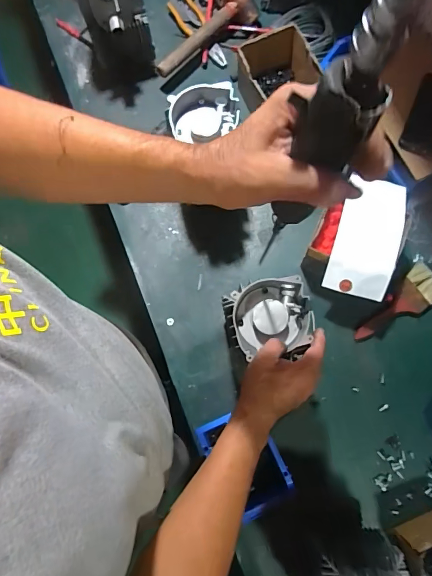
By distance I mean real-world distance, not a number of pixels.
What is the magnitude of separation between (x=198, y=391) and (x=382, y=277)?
0.391 meters

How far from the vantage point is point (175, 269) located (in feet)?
2.500

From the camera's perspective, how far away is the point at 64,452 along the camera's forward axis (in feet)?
0.718

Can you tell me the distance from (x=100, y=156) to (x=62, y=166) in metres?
0.034

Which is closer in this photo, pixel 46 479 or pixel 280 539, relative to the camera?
pixel 46 479

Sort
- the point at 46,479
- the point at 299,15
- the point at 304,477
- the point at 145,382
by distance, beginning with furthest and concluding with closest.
the point at 299,15
the point at 304,477
the point at 145,382
the point at 46,479

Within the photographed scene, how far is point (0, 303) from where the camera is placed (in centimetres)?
23.0

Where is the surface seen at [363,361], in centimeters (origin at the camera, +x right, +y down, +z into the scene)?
(28.1, 14.0, 69.0)

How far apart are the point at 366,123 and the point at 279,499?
61.3cm

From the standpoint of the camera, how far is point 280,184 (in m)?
0.251

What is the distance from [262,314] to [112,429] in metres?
0.300

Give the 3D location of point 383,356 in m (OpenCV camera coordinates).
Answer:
(0.319, 0.130, 0.692)

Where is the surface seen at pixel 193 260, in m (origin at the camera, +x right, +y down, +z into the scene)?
(-0.045, -0.056, 0.764)

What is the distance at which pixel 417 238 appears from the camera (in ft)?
2.419

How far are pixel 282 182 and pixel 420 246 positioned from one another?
60.6 cm

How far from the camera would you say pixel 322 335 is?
513 mm

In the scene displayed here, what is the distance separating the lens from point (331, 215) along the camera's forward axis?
0.697 meters

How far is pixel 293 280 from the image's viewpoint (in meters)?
0.532

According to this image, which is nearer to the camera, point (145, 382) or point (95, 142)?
point (95, 142)

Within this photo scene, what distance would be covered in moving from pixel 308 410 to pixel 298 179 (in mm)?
557

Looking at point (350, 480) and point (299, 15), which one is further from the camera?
point (299, 15)

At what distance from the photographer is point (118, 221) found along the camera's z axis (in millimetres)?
790

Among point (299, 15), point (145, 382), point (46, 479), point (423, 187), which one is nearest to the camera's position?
point (46, 479)
